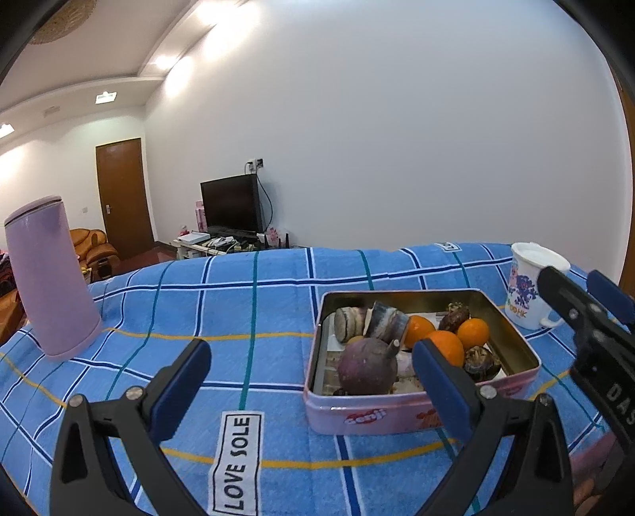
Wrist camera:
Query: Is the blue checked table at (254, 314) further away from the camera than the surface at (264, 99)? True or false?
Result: False
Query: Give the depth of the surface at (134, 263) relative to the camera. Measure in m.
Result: Estimated at 3.124 m.
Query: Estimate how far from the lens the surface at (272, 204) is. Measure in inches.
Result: Its depth is about 69.5 in.
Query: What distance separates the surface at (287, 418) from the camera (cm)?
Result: I'd estimate 17.1 cm.
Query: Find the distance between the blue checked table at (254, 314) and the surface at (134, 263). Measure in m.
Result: approx 3.921 m
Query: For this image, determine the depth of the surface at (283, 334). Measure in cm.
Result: 27.7 cm.
